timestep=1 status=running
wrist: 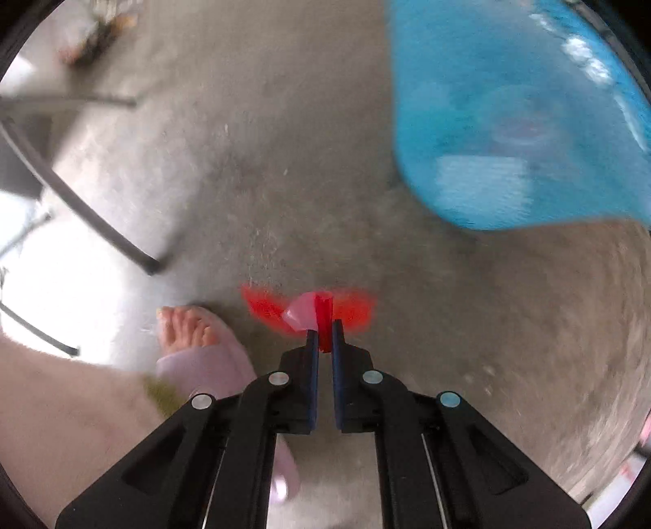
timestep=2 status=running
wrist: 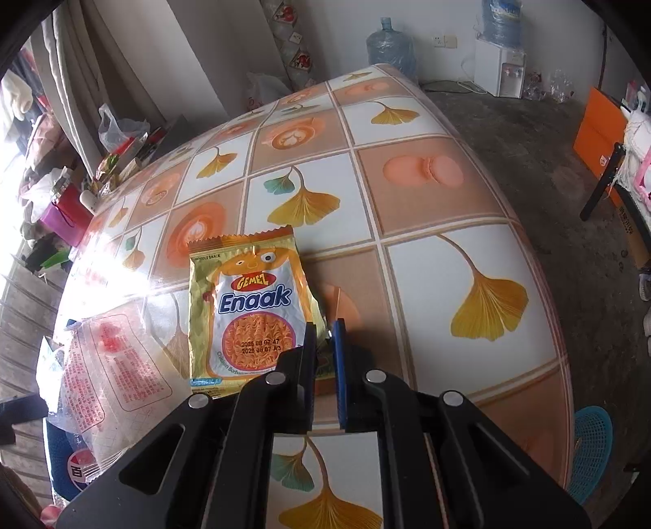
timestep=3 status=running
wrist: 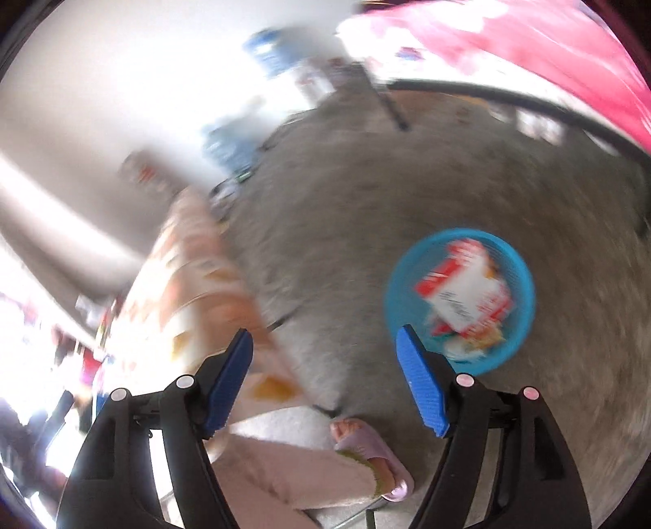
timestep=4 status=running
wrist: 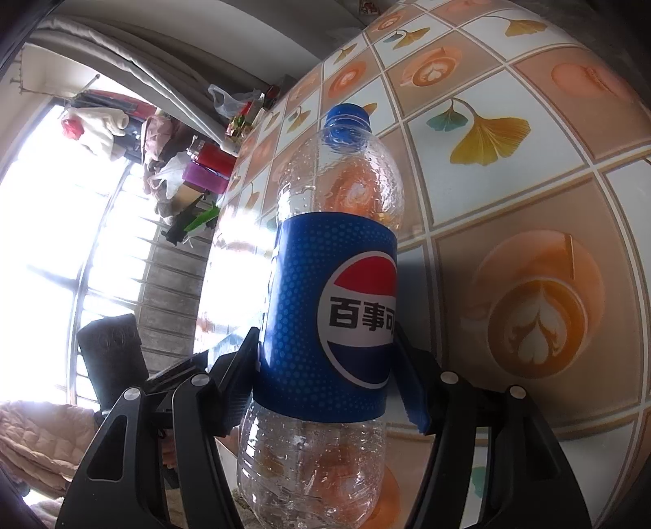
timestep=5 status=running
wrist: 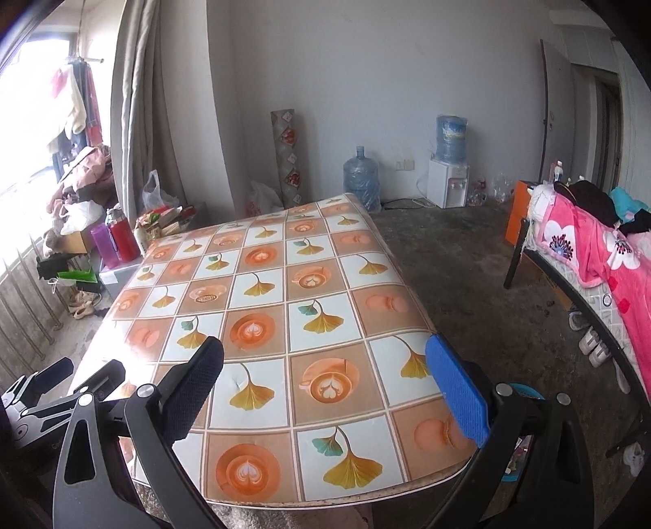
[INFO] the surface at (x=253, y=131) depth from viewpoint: 158.4 cm
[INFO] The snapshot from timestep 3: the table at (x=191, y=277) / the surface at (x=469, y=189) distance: 77.2 cm
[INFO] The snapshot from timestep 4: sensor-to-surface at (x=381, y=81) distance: 20.0 cm
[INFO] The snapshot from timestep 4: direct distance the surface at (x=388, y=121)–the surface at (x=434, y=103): 4.4 cm
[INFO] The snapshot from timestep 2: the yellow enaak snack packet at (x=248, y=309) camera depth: 14.0 cm
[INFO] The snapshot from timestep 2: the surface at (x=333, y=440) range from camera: 10.3 cm
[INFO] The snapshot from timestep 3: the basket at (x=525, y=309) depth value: 29.1 cm
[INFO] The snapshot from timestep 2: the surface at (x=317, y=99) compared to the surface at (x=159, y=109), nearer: the surface at (x=317, y=99)
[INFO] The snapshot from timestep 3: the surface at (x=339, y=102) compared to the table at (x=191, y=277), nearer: the table at (x=191, y=277)
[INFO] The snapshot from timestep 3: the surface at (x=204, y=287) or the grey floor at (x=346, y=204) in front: the surface at (x=204, y=287)
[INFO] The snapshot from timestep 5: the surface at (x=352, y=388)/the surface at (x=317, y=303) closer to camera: the surface at (x=352, y=388)
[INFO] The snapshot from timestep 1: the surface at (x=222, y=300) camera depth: 30.3 cm
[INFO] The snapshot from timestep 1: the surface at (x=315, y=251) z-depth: 29.1 cm
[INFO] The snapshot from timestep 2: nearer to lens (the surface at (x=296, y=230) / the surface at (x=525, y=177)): the surface at (x=296, y=230)
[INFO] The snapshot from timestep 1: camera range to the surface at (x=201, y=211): 31.2 cm
